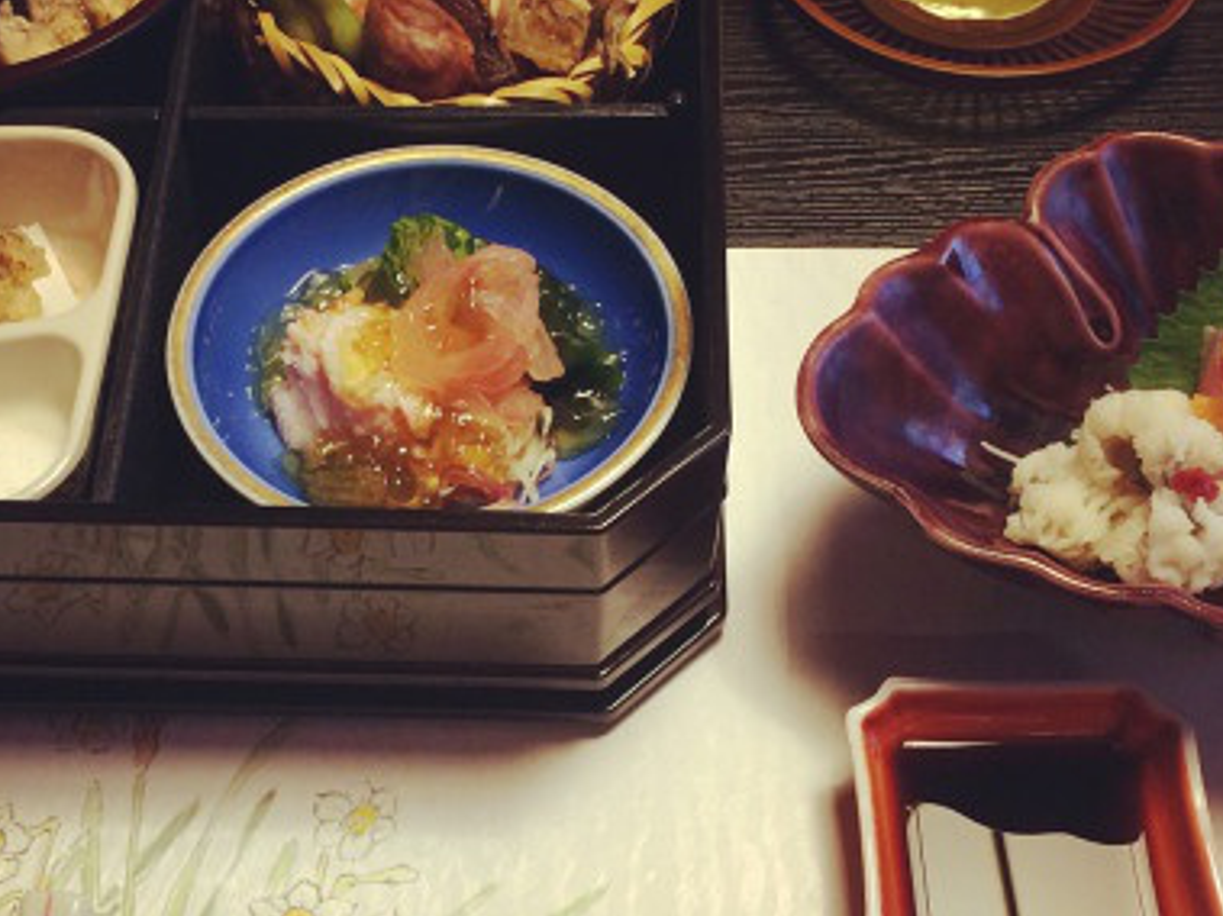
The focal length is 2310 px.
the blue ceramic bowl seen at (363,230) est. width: 11 cm
